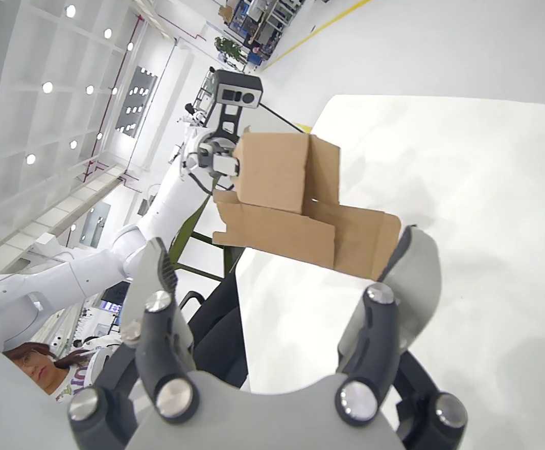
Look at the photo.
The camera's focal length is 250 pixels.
For the spot at pixel 90,39 and the spot at pixel 459,336, whose distance to the camera is larger? For the spot at pixel 90,39 versus the spot at pixel 459,336, the deeper object is the spot at pixel 90,39.
I need to know which is nearer the camera, the spot at pixel 400,142 or the spot at pixel 41,45. Weighing the spot at pixel 400,142 against the spot at pixel 41,45 for camera distance, the nearer is the spot at pixel 400,142.
In this image, which is closer: the spot at pixel 335,333 or the spot at pixel 43,70? In the depth comparison of the spot at pixel 335,333 and the spot at pixel 43,70, the closer one is the spot at pixel 335,333.
